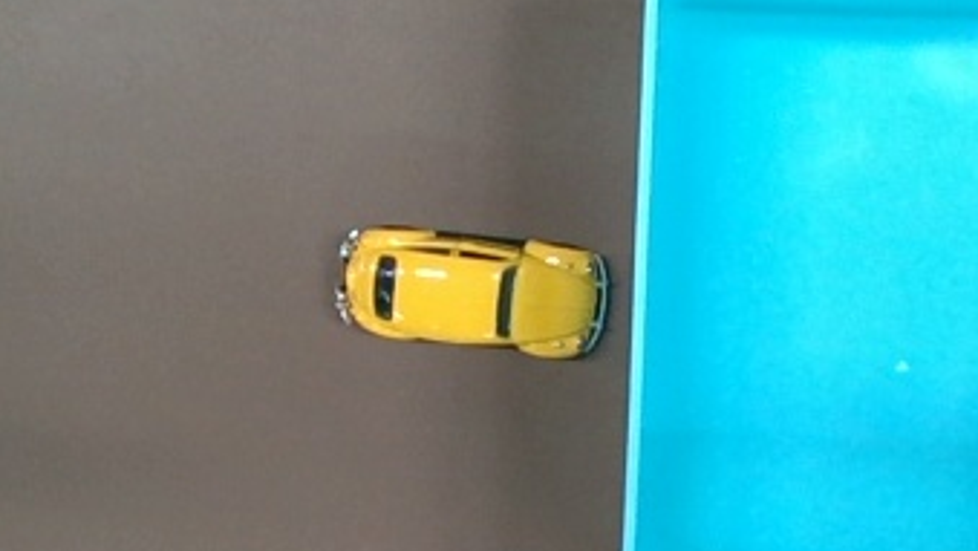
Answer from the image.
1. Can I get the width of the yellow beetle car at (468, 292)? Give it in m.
~0.044 meters
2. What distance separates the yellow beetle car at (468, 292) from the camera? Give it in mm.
~451 millimeters
